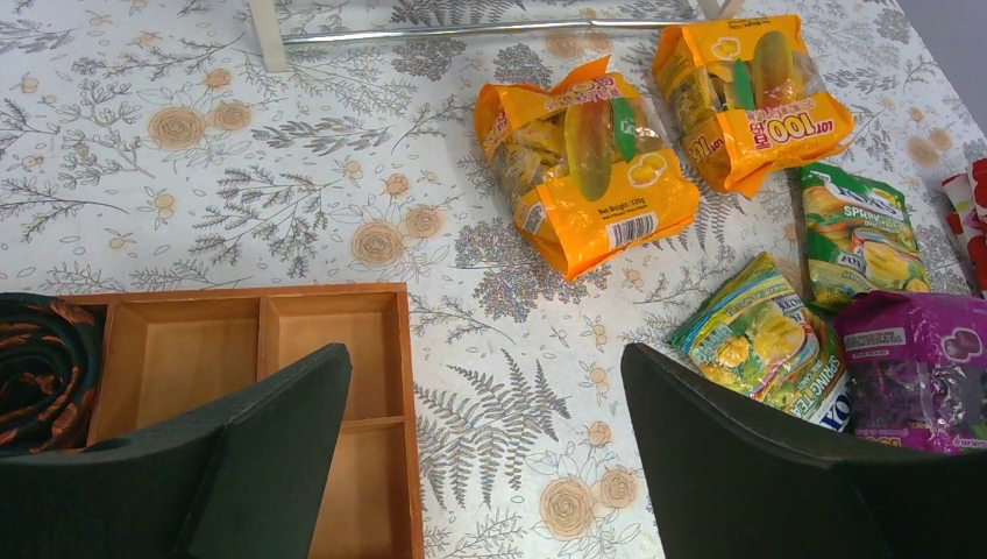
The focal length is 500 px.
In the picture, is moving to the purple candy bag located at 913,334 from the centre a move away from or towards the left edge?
away from
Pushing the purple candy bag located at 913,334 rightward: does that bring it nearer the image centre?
no
